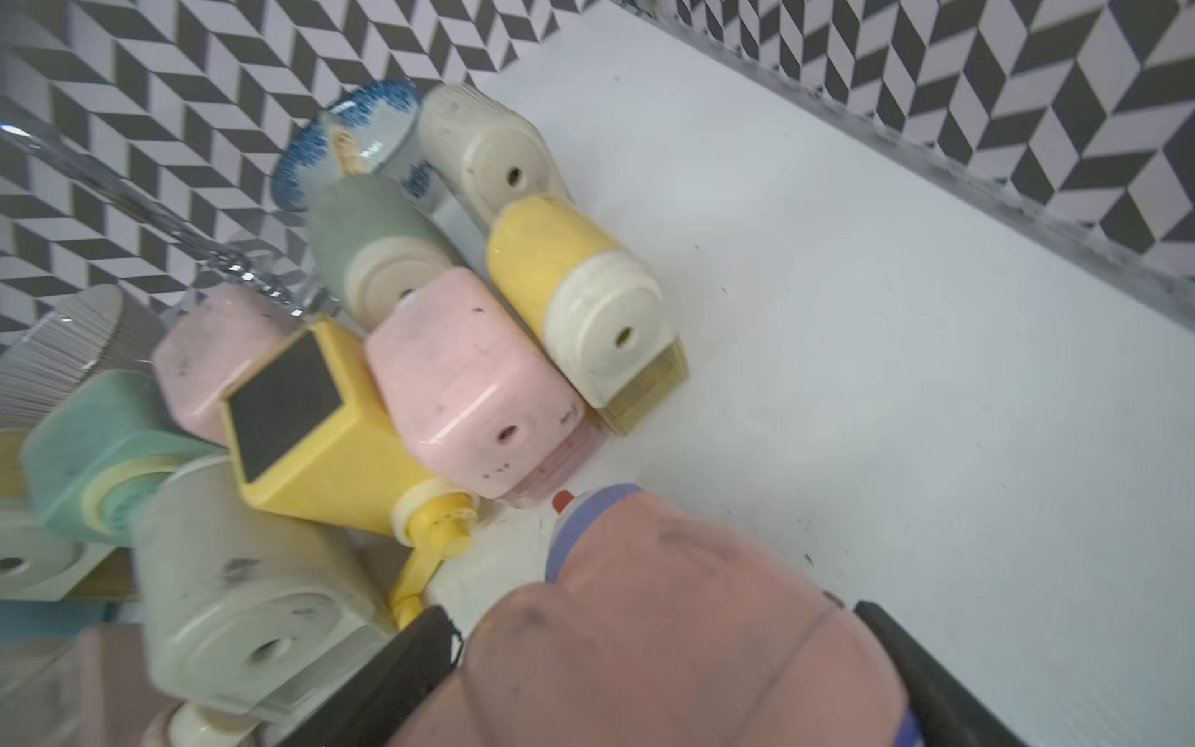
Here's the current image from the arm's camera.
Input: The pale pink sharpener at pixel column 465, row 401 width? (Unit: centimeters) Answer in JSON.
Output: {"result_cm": 5}
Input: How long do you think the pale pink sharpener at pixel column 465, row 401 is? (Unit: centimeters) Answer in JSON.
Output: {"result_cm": 10}
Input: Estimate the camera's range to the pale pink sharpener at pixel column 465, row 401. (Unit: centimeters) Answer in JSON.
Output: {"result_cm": 13}
